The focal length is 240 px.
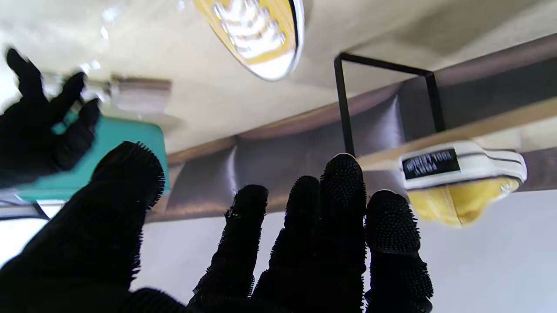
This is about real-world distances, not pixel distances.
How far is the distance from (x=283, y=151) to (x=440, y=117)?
0.311 meters

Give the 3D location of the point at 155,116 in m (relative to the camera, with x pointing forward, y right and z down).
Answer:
(0.501, -0.247, -0.106)

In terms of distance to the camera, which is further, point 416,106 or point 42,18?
point 416,106

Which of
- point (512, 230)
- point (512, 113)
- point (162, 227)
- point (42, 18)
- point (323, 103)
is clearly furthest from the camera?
point (162, 227)

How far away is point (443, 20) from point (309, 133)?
0.302 m

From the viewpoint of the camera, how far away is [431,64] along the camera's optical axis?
374mm

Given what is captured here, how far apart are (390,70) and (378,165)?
201 millimetres

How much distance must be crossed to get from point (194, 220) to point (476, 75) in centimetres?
70.7

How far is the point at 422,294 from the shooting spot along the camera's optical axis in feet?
0.289

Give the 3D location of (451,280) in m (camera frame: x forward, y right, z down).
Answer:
(0.377, 0.287, 0.183)

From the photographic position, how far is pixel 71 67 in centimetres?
31.8

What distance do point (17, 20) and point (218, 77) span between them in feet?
0.733

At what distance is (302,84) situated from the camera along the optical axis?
0.415 meters

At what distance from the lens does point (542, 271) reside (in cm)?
31.8

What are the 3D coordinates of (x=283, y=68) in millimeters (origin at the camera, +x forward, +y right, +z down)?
(266, 13, -110)

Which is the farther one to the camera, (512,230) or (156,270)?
(156,270)

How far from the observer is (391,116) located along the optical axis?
1.455 ft

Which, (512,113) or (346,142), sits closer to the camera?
(512,113)

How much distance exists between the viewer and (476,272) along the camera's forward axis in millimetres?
360

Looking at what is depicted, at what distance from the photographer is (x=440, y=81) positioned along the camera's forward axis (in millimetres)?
395

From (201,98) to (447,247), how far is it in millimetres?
496

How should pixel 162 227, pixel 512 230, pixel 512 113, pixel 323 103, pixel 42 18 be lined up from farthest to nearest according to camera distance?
pixel 162 227 > pixel 323 103 > pixel 512 230 > pixel 42 18 > pixel 512 113

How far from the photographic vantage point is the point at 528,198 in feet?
1.090
